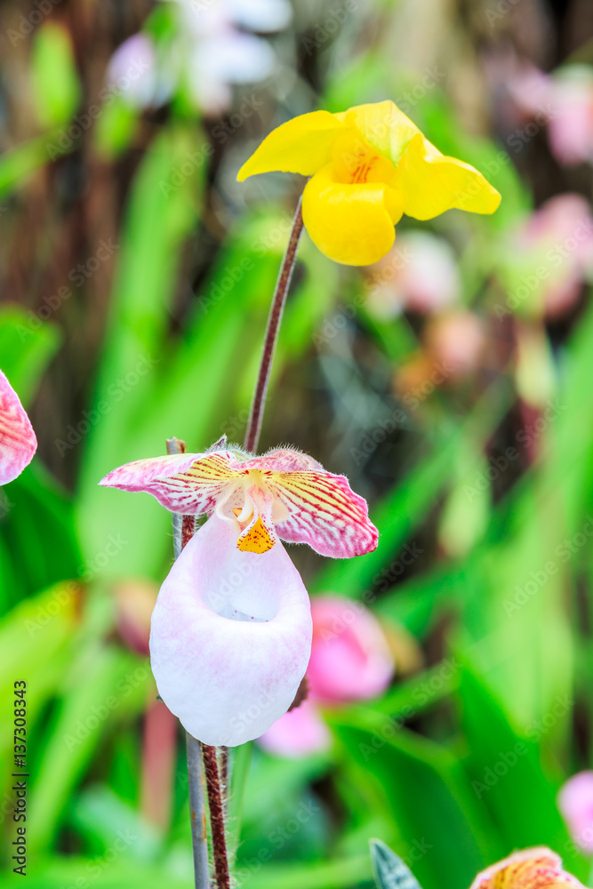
Prompt: Estimate depth: the orchid petal with red stripes at (x=180, y=479). Roughly is fine.
Response: approximately 0.19 meters

Prompt: length the yellow orchid flower at (x=367, y=177) please
Roughly is fine.
Response: approximately 0.05 meters

Prompt: Compute the real length of the orchid petal with red stripes at (x=180, y=479). Roughly is fine.
Response: approximately 0.03 meters

Prompt: Straight-line distance, the hairy flower stem at (x=272, y=334) to the orchid petal with red stripes at (x=180, y=479)? Roughly is fine.
Response: approximately 0.03 meters

Prompt: Give an estimate of the distance between the yellow orchid flower at (x=367, y=177) and the lady slipper orchid pouch at (x=242, y=580). Roughly is fine.
Response: approximately 0.08 meters

Prompt: Measure the width of the orchid petal with red stripes at (x=180, y=479) from the image. Roughly is fine.
Response: approximately 0.01 meters

